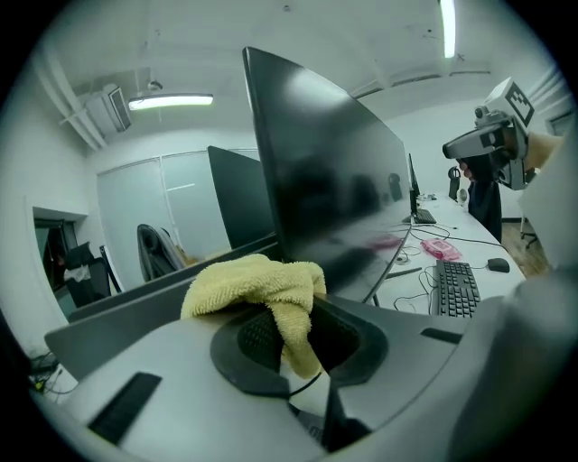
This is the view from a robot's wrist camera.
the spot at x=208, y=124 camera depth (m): 2.01
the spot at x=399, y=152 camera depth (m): 0.35
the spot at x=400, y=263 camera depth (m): 0.44
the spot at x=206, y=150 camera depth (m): 2.05
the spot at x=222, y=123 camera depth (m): 2.18
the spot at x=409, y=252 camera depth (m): 0.49
